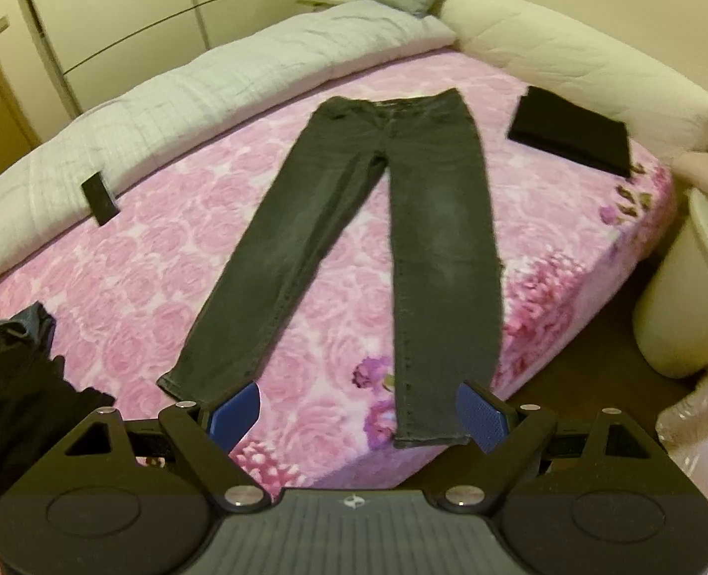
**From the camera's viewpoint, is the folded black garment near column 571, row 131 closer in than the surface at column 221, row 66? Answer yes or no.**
Yes

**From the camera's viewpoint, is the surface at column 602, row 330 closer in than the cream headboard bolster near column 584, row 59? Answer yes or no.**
No

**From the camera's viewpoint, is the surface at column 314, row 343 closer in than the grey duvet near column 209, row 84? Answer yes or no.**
Yes

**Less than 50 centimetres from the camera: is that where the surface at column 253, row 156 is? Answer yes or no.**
No

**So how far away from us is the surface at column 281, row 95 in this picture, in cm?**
Close to 101.9 centimetres.

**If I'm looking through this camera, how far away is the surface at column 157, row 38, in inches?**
It's roughly 60.8 inches from the lens.

